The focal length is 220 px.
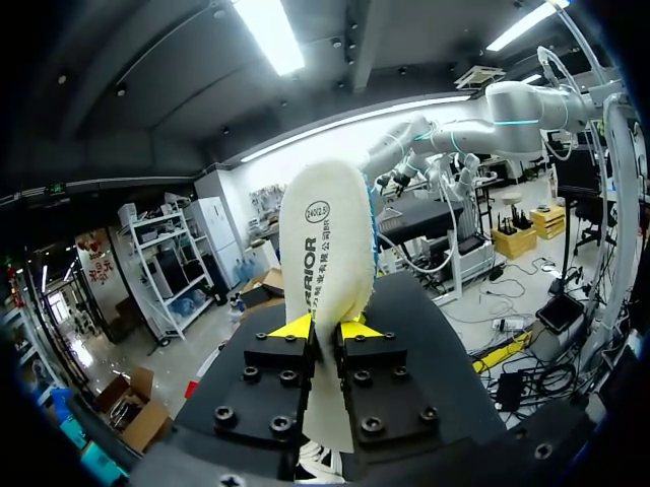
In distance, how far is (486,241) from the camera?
59.46 inches

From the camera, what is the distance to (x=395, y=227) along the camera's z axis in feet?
4.394

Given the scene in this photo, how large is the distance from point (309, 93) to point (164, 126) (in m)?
2.959

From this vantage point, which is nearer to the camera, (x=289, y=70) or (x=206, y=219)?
(x=289, y=70)

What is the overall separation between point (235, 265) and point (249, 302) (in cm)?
285.3

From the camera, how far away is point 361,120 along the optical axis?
4368 millimetres

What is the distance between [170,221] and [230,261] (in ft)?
4.768

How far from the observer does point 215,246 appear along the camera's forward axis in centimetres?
360.0

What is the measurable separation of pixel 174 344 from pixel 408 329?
126.33 inches

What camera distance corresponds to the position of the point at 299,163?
4.667m

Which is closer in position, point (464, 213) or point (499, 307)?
point (499, 307)

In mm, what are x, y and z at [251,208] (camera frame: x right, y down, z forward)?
(-1819, -720, 4914)

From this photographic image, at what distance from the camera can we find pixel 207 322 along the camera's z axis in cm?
268.9

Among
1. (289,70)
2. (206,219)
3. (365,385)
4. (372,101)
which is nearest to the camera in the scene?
(365,385)

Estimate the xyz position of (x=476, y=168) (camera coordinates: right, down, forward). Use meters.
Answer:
(1.213, -0.564, 1.367)

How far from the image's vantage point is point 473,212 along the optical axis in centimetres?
166.3

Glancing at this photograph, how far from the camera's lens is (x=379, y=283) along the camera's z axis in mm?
731

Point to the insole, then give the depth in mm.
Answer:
(330, 245), 108 mm
